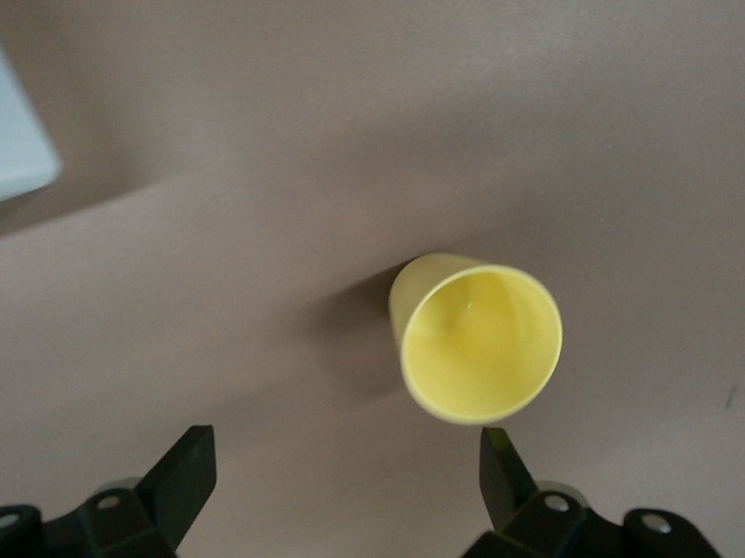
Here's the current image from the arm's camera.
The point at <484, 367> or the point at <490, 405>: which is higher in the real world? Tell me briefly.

The point at <490, 405> is higher.

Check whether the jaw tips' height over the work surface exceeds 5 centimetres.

yes

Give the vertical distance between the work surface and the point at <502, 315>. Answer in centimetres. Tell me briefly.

Its height is 3.0 centimetres.

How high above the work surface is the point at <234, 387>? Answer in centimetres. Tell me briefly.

It's 0.0 centimetres up.

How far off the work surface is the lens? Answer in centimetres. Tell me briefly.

It's 26.0 centimetres up.

